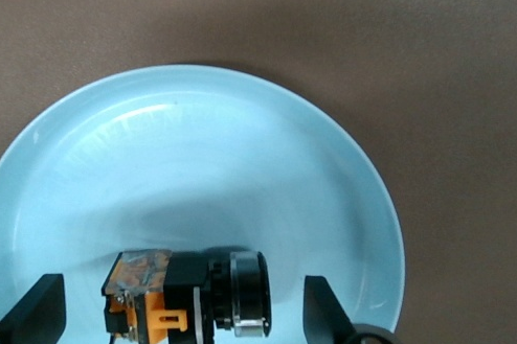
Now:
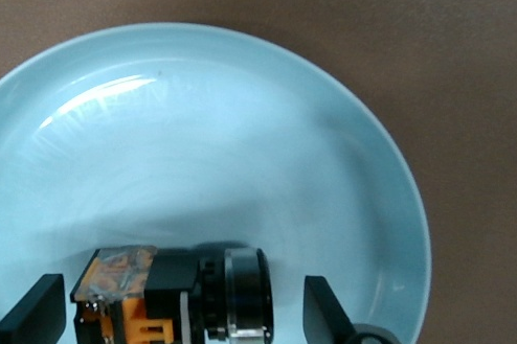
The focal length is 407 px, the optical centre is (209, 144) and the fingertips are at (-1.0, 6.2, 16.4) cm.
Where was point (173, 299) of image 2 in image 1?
[188, 293]
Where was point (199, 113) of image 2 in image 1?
[208, 136]
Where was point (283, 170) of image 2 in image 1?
[279, 184]
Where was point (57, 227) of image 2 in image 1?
[86, 232]
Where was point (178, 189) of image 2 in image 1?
[189, 201]
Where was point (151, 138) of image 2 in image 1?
[167, 157]
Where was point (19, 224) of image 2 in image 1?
[54, 230]
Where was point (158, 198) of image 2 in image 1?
[173, 208]
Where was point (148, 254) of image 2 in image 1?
[164, 256]
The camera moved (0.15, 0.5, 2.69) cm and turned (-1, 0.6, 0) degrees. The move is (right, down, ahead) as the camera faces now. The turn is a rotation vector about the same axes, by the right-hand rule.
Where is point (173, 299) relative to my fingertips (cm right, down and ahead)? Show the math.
Match in image 1: (188, 293)
Lens distortion: small
Corrected for the turn = (188, 293) rotated by (1, -0.6, 0) degrees = (184, 285)
Disparity in y = 285 - 299 = -14 px
Pixels from centre = 285 - 144 = 141 px
Depth = (focal length * move down - pixels from centre * move ahead) / disparity = (407 * 0.5 - 141 * 2.69) / (-14) = (203.5 - 379.29) / (-14) = -175.79 / (-14) = 12.6 cm
Right of the camera = (x - centre x) * depth / focal length = (173 - 209) * 12.6 / 407 = -1.1 cm
Down from the camera = (y - centre y) * depth / focal length = (299 - 144) * 12.6 / 407 = 4.8 cm
From the fingertips = (right, down, depth) - fingertips = (-1.1, 4.8, 12.6) - (-1.0, 6.2, 16.4) = (-0.1, -1.4, -3.8) cm
Would the fingertips close on that exact spot? maybe
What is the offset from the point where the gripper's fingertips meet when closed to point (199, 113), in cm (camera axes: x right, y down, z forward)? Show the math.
Match in image 1: (208, 136)
Lens distortion: small
Corrected for the turn = (208, 136) rotated by (1, -0.6, 0) degrees = (204, 129)
Disparity in y = 129 - 113 = 16 px
Pixels from centre = 129 - 144 = -15 px
Depth = (focal length * move down - pixels from centre * move ahead) / disparity = (407 * 0.5 - (-15) * 2.69) / 16 = (203.5 - (-40.35)) / 16 = 243.85 / 16 = 15.2 cm
Right of the camera = (x - centre x) * depth / focal length = (199 - 209) * 15.2 / 407 = -0.4 cm
Down from the camera = (y - centre y) * depth / focal length = (113 - 144) * 15.2 / 407 = -1.2 cm
From the fingertips = (right, down, depth) - fingertips = (-0.4, -1.2, 15.2) - (-1.0, 6.2, 16.4) = (0.6, -7.4, -1.2) cm
Would the fingertips close on that exact spot? no
